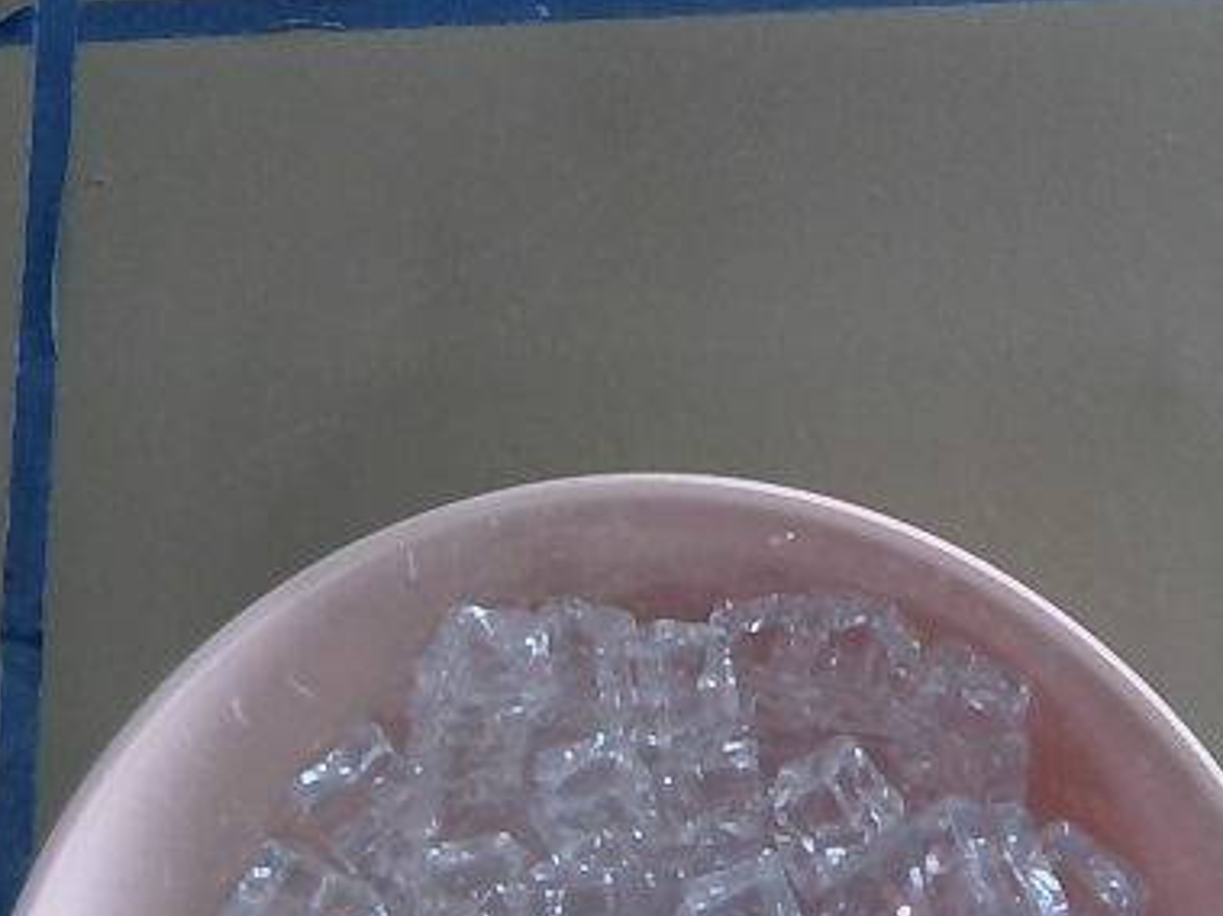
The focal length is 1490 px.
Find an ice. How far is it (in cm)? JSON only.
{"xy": [830, 801], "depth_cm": 26.6}
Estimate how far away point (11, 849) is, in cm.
32.5
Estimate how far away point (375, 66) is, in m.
0.34
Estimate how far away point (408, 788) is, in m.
0.27
